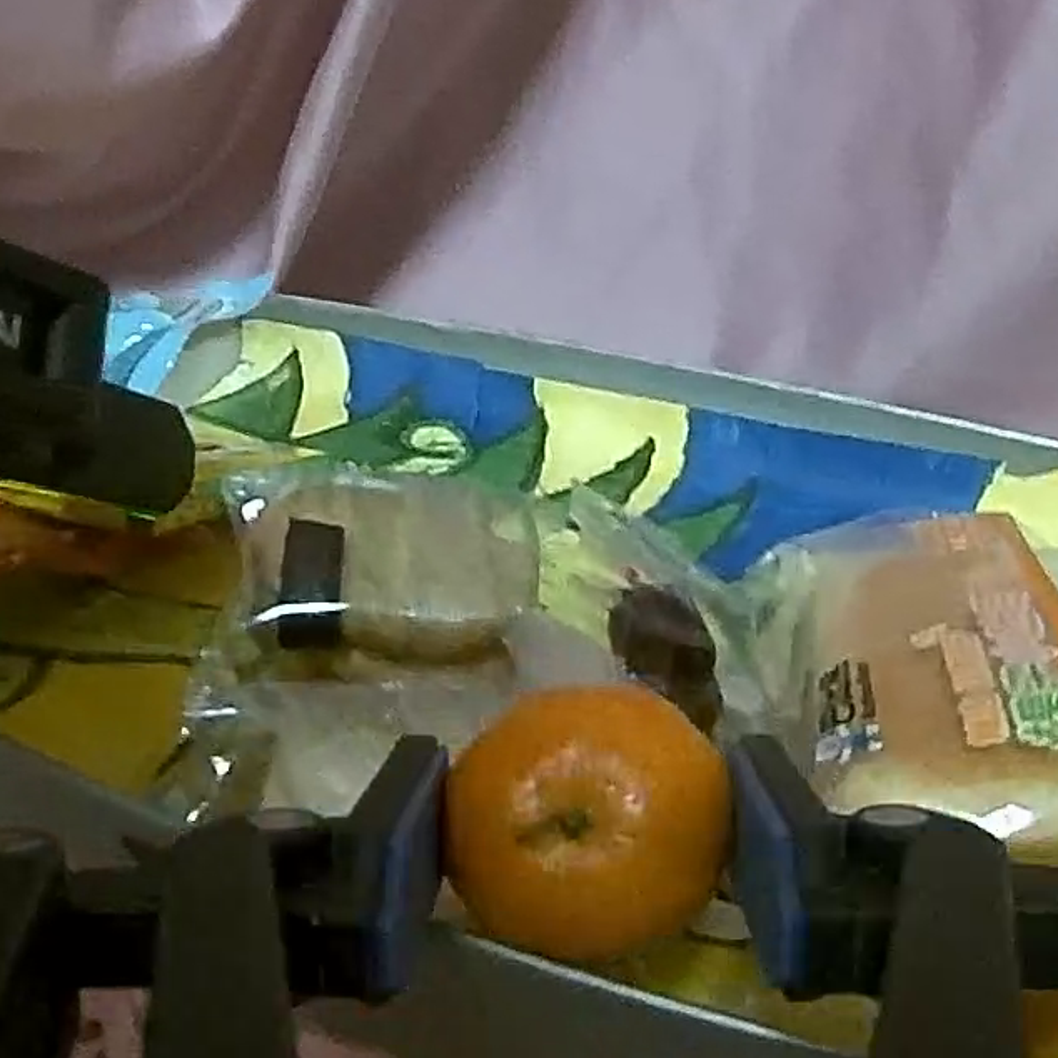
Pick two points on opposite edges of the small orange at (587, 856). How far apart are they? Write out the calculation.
True size ≈ 3.1 cm
Opposite edges: (587, 686), (587, 963)
Size in pixels = 963 - 686 = 277 px
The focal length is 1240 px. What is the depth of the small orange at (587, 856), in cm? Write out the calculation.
Depth = focal length * true size / size in pixels = 1240 * 3.1 / 277 = 13.9 cm
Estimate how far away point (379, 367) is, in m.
0.424
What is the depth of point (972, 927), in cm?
7.7
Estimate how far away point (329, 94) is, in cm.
41.6
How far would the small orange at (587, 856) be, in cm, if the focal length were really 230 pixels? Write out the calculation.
Depth = focal length * true size / size in pixels = 230 * 3.1 / 277 = 2.6 cm
